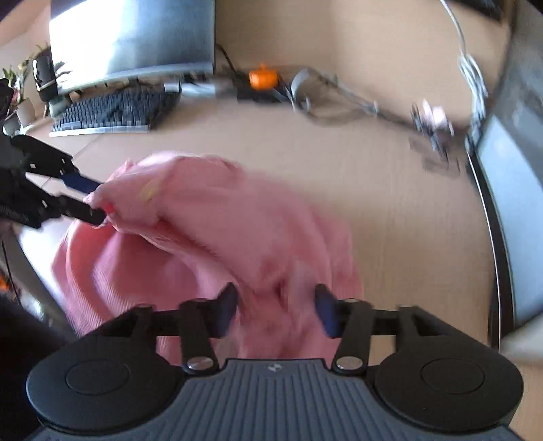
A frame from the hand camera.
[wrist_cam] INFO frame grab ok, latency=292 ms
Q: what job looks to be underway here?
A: Handling or folding a pink cloth
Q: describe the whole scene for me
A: A pink cloth is bunched up on a light-coloured table and hangs over its near edge, with black gripper parts along the bottom of the frame and a dark gripper at the cloth from the left. Behind it are a black keyboard, part of a monitor, some cables and a small orange object. A dark-framed panel stands along the right side.
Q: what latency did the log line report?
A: 292 ms
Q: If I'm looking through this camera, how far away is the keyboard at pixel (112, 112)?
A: 44.0 cm
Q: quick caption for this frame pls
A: A crumpled pink cloth lies on a light tabletop in front of a black gripper, with another dark gripper reaching in from the left.
